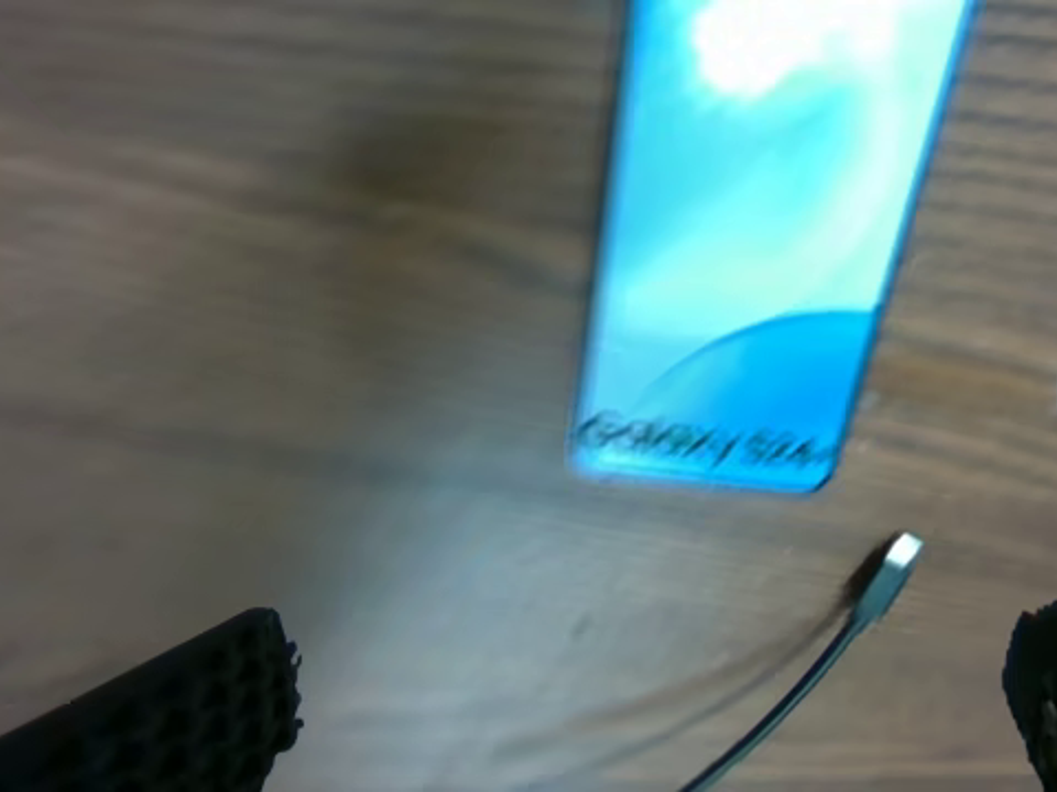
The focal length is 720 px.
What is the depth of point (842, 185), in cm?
17.0
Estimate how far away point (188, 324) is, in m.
0.183
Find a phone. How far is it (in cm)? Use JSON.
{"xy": [778, 106], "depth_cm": 16.1}
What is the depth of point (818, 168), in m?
0.168
